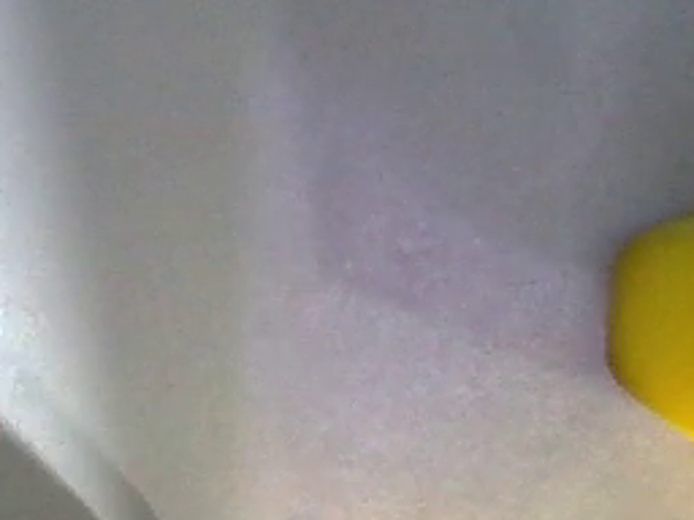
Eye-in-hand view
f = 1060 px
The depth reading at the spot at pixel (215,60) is 8.9cm.
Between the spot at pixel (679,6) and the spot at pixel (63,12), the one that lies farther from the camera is the spot at pixel (679,6).
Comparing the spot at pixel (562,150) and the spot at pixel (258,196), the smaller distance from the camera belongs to the spot at pixel (258,196).
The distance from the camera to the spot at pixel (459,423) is 11.0cm.
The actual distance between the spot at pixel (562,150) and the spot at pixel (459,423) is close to 3.0cm.
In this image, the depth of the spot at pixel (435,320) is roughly 10.7cm.
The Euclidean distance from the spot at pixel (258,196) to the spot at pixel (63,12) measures 2.4cm.
